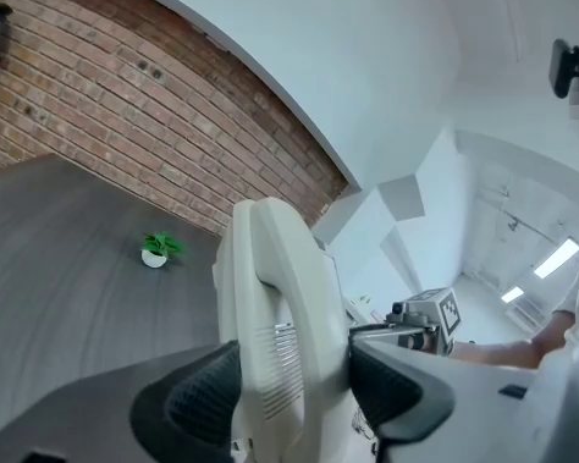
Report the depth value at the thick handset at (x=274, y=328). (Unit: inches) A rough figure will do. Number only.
4
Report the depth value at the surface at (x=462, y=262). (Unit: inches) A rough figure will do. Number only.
137
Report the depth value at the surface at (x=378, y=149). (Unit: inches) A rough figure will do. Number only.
37
